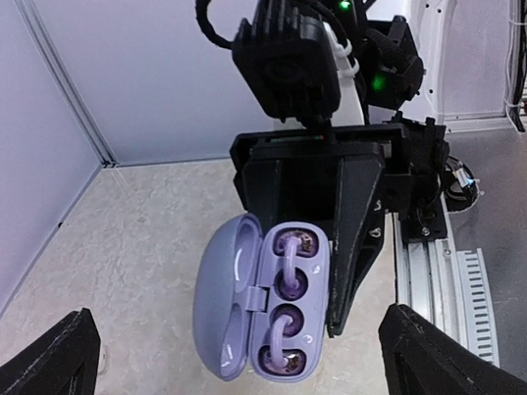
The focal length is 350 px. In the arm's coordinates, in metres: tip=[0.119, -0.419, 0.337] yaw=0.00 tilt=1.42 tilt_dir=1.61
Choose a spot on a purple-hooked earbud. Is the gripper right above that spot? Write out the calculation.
Purple-hooked earbud: at (307, 245)
Where the gripper would land: (262, 367)
Gap right in the picture ≈ 0.025 m
Gap up in the picture ≈ 0.037 m
Picture right, in the arm's axes = (cos(yaw), sin(yaw)) = (cos(0.00), sin(0.00)) = (1.000, 0.000)
Picture up, in the arm's axes = (-sin(yaw), cos(yaw)) = (0.000, 1.000)
Move = gap right × picture right + gap up × picture up = 0.025 × (1.000, 0.000) + 0.037 × (0.000, 1.000) = (0.025, 0.037) m
Target = tip + move = (0.119, -0.419) + (0.025, 0.037) = (0.144, -0.382) m
Distance to move = √(0.025² + 0.037²) = 0.045 m
Lined up (within 0.02 m)? 0.045 ≥ 0.02, so no
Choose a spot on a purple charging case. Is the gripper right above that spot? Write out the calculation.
Purple charging case: at (237, 301)
Where the gripper would land: (262, 367)
Gap right in the picture ≈ -0.003 m
Gap up in the picture ≈ 0.018 m
Picture right, in the arm's axes = (cos(yaw), sin(yaw)) = (cos(0.00), sin(0.00)) = (1.000, 0.000)
Picture up, in the arm's axes = (-sin(yaw), cos(yaw)) = (0.000, 1.000)
Move = gap right × picture right + gap up × picture up = -0.003 × (1.000, 0.000) + 0.018 × (0.000, 1.000) = (-0.003, 0.018) m
Target = tip + move = (0.119, -0.419) + (-0.003, 0.018) = (0.116, -0.401) m
Distance to move = √((-0.003)² + 0.018²) = 0.018 m
Lined up (within 0.02 m)? 0.018 < 0.02, so yes
